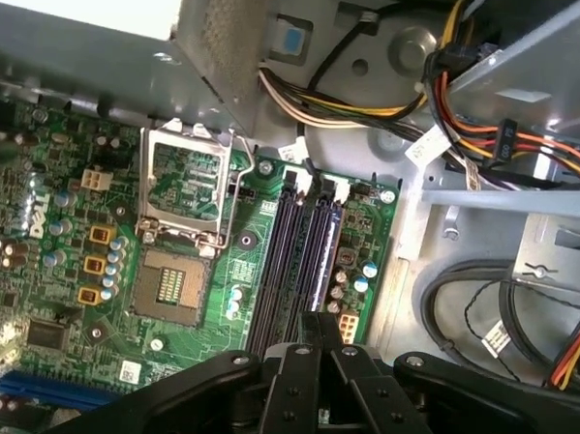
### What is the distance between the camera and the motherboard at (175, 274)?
22.4 cm

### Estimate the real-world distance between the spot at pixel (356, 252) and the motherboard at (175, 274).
10.6 cm

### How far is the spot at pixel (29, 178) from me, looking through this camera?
22.0 cm

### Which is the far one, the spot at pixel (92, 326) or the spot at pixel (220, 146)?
the spot at pixel (92, 326)

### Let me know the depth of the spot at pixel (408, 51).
22.5 cm

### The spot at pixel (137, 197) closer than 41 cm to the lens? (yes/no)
yes

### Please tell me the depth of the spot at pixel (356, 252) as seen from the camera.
21.7 cm

